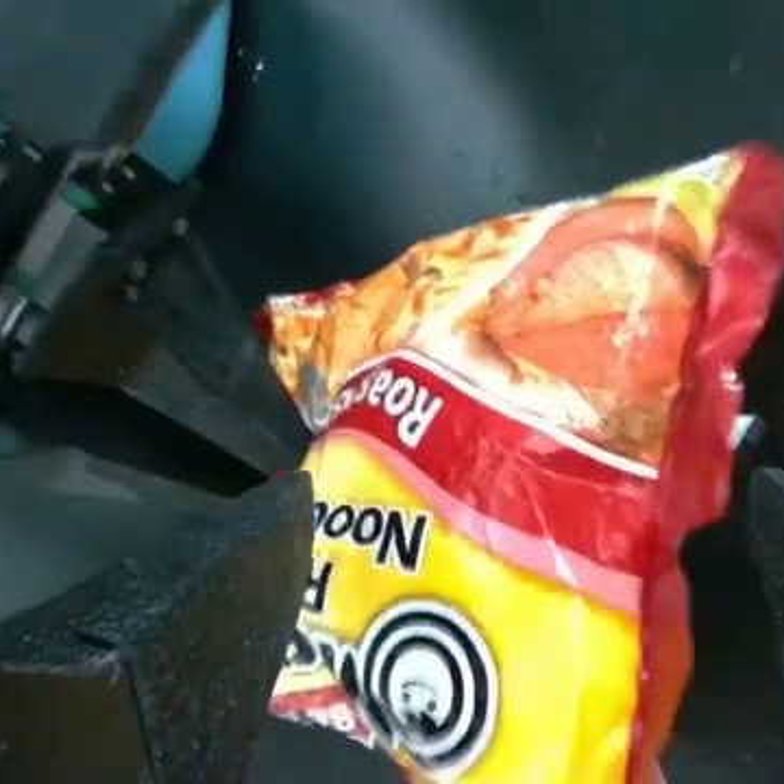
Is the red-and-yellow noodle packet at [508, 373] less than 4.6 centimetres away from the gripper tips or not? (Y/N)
Y
